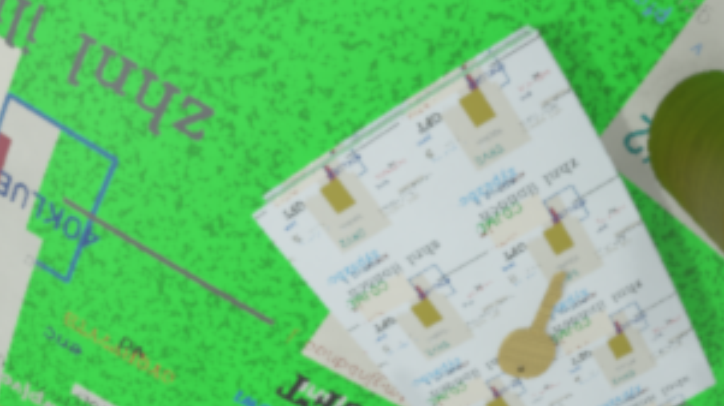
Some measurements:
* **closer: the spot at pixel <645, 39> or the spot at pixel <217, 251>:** The spot at pixel <645, 39>.
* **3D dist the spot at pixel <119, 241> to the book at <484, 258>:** 0.19 metres.
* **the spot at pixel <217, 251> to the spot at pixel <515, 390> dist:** 0.17 metres.
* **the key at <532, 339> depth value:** 0.29 metres.
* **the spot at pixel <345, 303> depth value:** 0.29 metres.
